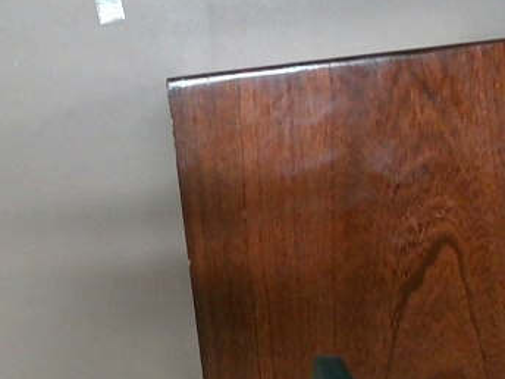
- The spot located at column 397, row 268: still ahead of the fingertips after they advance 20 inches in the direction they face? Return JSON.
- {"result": false}
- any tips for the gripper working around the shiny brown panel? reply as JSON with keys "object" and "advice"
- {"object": "shiny brown panel", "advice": "avoid dragging the gripper across it, the glossy finish could scratch"}
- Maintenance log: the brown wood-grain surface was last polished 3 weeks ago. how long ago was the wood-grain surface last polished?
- 3 weeks ago
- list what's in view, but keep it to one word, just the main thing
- Wood
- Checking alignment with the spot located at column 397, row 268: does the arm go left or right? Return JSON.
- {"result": "right"}
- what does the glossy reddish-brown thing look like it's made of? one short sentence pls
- It looks like wood with a glossy finish.
